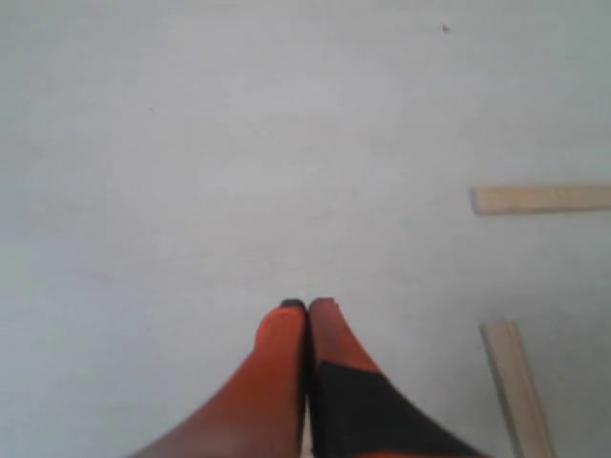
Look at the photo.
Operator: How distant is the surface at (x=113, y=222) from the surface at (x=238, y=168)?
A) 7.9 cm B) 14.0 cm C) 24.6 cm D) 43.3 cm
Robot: A)
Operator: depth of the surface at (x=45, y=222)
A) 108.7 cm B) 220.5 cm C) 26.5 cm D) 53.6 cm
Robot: C)
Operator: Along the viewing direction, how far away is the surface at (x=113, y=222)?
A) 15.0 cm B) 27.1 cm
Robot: B)
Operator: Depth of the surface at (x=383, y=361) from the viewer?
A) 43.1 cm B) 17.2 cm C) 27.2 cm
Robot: C)
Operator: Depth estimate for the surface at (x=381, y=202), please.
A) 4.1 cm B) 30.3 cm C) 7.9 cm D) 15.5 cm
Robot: B)
